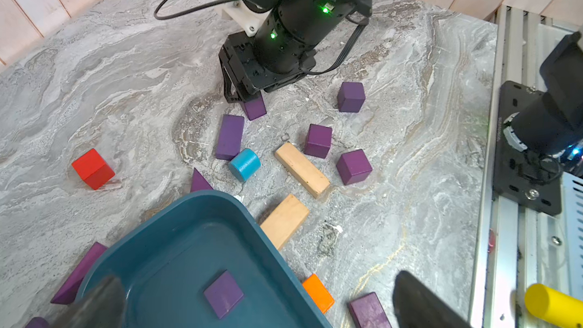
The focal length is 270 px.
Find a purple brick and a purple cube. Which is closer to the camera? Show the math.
Purple brick: pixel (222, 293), depth ~ 26.7 cm
Purple cube: pixel (355, 168), depth ~ 32.7 cm
Comparison: 26.7 < 32.7
Answer: purple brick
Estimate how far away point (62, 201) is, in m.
0.328
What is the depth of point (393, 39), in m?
0.492
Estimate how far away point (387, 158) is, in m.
0.367
